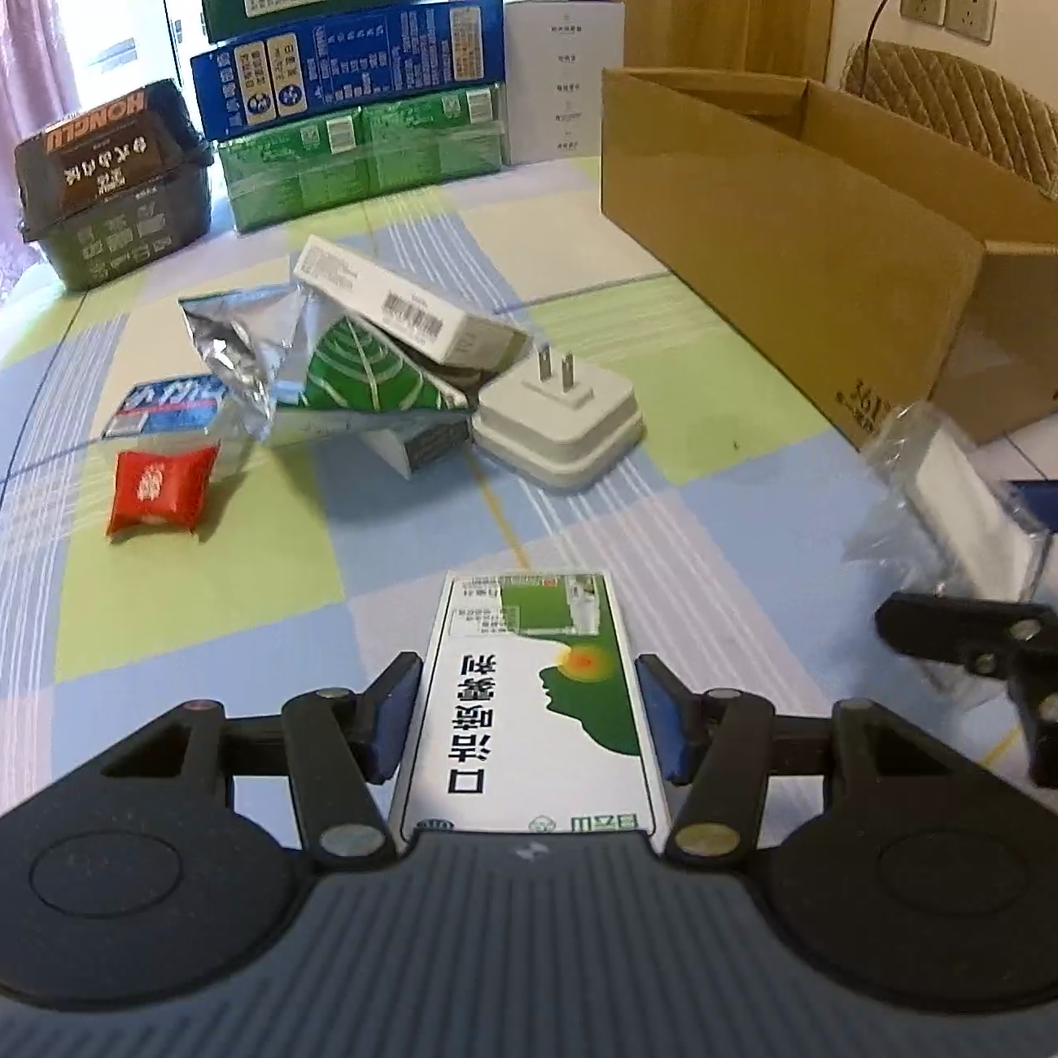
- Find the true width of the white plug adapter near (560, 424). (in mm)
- 67 millimeters wide.
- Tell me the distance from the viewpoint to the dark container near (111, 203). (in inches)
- It's roughly 15.2 inches from the lens.
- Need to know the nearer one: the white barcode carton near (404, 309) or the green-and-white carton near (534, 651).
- The green-and-white carton is in front.
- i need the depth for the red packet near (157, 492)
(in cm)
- The depth is 24.4 centimeters.
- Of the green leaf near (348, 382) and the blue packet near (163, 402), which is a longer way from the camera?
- It's the blue packet.
